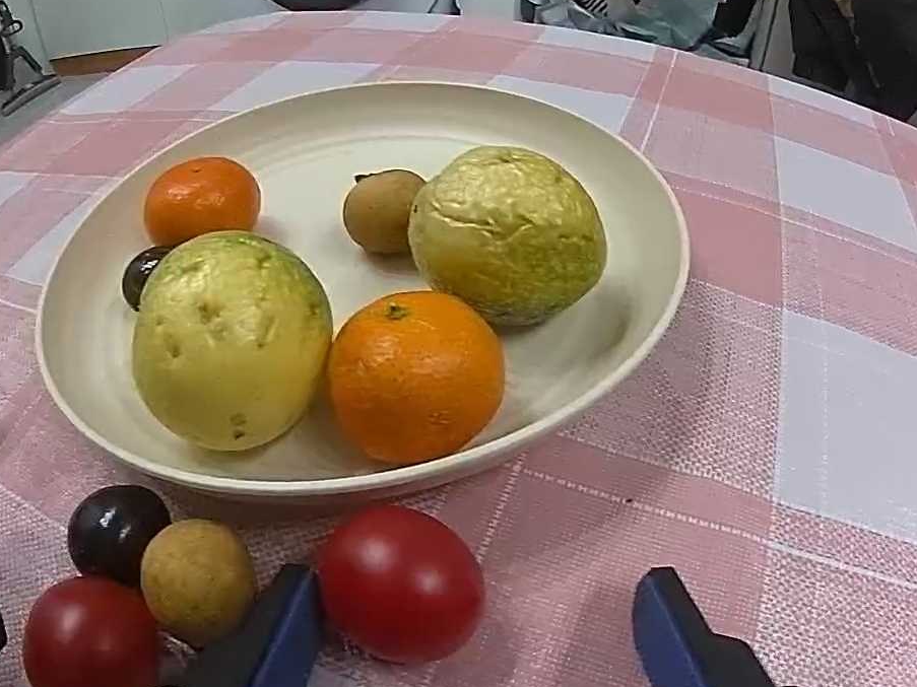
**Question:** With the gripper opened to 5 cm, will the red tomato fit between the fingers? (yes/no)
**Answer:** Yes

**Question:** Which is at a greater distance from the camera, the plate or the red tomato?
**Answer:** plate

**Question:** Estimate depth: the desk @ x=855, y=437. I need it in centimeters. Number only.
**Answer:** 15.2

